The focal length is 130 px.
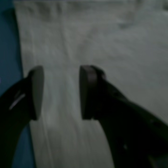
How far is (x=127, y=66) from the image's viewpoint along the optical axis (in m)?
0.210

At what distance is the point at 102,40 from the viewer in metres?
0.213

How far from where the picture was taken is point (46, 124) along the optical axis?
15.5 cm

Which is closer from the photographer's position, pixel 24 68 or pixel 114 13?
pixel 24 68

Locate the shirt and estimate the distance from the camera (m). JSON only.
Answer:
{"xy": [123, 58], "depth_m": 0.213}

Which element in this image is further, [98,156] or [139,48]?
[139,48]

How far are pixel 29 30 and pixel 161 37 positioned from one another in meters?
0.227

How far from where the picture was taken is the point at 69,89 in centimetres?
17.5

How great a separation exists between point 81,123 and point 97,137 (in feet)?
0.085

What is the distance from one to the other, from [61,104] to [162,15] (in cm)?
25.5

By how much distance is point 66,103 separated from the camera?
0.168m

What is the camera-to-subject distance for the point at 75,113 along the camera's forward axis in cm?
16.8

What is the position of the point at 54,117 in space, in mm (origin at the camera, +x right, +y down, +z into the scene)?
(-38, 43, 160)

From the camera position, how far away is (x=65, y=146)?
6.04 inches

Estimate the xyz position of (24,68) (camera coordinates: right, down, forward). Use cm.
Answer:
(-8.3, -2.2, 16.7)

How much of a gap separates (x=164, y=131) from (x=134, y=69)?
16.6cm

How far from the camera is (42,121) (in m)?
0.155
